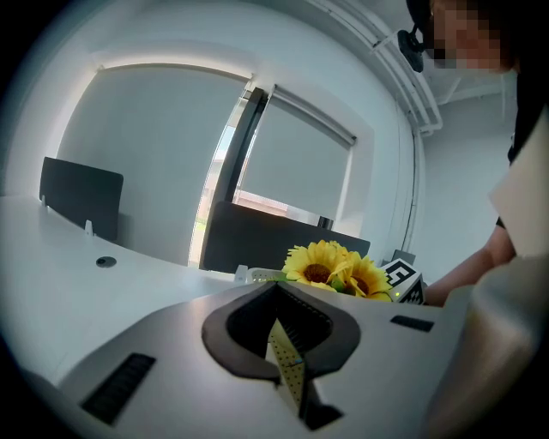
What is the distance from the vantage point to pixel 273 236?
0.441 meters

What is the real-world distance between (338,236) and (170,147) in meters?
0.856

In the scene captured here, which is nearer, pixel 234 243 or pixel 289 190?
pixel 234 243

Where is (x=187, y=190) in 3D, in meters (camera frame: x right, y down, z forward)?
(-0.383, -0.127, 0.499)

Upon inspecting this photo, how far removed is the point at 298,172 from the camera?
730mm

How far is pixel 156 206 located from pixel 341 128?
1219mm

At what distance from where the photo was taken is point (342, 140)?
81.9 cm

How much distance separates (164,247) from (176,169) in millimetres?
359

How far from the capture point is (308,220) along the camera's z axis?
91.3 cm

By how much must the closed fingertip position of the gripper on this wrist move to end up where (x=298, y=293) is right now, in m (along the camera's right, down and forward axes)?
(0.008, -0.001, -0.026)

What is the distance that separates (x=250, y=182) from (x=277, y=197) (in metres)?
0.170

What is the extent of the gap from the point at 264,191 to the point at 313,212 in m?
0.342

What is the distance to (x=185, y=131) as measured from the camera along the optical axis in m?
0.453

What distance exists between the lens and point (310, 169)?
75.5 centimetres

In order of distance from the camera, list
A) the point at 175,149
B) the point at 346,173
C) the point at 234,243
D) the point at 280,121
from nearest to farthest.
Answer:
the point at 234,243, the point at 175,149, the point at 280,121, the point at 346,173

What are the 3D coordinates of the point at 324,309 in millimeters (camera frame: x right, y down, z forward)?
(28, 51, 62)

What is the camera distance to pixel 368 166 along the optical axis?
2.320 feet

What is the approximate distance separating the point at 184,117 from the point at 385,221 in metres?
1.434

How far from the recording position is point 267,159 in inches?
25.91

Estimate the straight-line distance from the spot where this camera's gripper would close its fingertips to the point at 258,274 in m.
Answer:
0.150

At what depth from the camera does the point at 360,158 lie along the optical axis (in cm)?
77.1

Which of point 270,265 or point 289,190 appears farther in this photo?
point 289,190

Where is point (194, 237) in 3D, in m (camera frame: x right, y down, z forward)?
(-0.421, 0.095, 0.611)

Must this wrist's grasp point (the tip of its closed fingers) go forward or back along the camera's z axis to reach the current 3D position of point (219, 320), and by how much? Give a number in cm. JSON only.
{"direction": "back", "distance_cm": 5.8}

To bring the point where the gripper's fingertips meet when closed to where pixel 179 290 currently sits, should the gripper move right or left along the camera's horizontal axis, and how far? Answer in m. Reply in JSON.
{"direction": "left", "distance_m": 0.259}

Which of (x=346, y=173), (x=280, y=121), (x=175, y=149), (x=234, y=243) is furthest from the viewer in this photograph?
(x=346, y=173)

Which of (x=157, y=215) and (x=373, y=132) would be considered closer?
(x=157, y=215)
